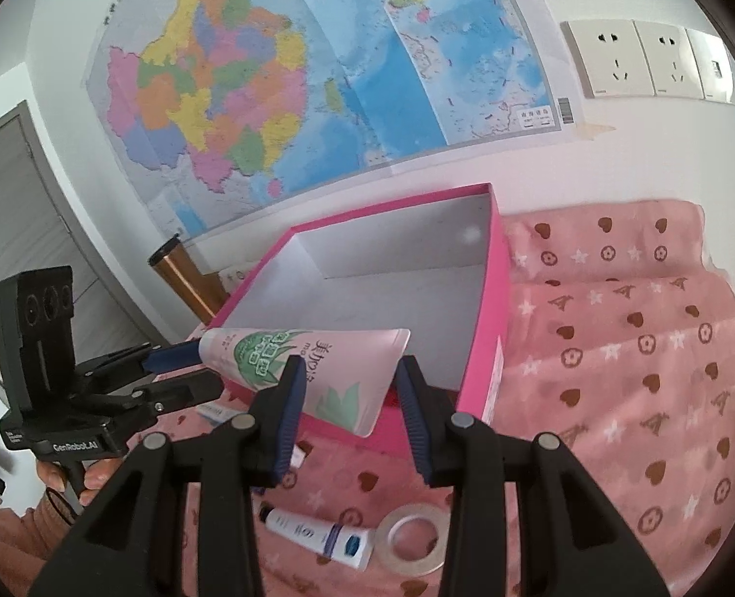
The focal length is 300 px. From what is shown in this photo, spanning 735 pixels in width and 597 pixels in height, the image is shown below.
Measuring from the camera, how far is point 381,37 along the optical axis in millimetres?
227

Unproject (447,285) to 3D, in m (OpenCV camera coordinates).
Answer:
(0.096, -0.015, 0.350)

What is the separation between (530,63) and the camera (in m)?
0.193

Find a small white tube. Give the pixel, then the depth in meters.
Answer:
(318,537), 0.175 meters

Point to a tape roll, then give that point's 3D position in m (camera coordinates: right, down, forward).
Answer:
[413,538], at (0.036, 0.174, 0.165)

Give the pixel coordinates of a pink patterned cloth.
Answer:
(629,373)

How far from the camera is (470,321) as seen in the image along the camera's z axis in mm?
294

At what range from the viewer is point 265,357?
0.146 metres

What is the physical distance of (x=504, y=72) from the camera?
8.32 inches

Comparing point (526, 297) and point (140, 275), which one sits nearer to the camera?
point (526, 297)

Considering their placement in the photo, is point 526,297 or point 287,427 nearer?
point 287,427

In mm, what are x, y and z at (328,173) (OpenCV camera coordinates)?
(-52, -170, 382)

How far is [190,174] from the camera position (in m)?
0.484

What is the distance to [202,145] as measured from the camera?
420 millimetres

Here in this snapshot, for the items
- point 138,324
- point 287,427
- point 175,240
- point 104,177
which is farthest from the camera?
point 138,324

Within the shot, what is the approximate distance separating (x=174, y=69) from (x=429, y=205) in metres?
0.481

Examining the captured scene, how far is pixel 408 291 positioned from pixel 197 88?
18.08 inches

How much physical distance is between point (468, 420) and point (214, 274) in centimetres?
68.8

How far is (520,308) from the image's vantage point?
0.930 feet

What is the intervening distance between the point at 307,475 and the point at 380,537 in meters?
0.099
